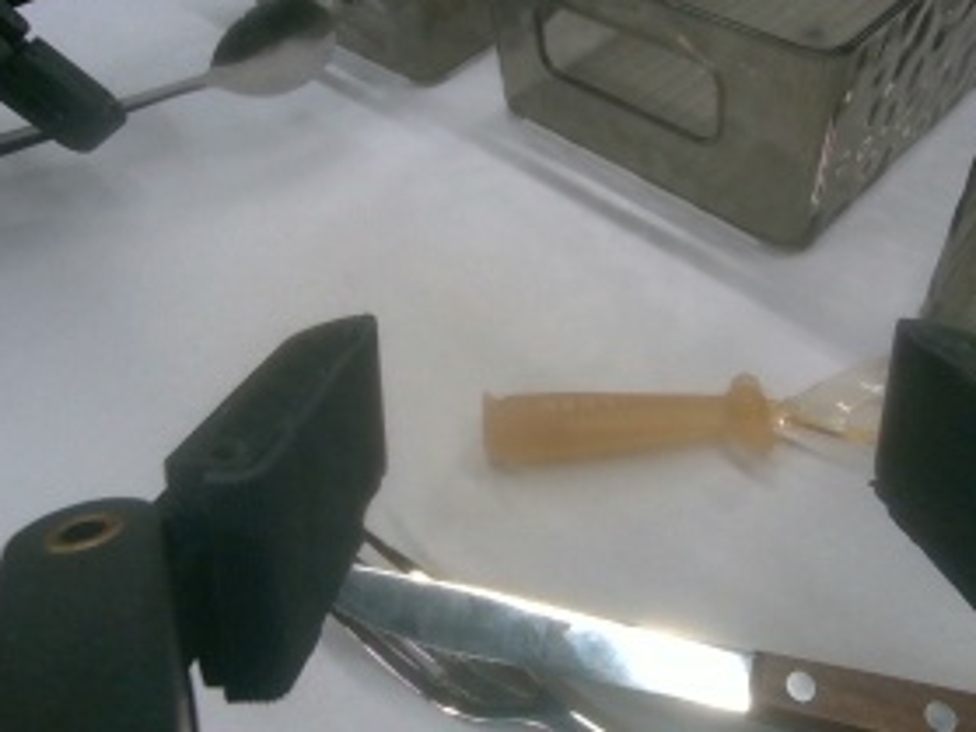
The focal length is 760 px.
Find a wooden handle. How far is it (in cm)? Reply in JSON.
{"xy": [543, 425], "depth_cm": 20.5}
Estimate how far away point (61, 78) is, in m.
0.287
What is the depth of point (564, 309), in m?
0.253
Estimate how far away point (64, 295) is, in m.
0.280
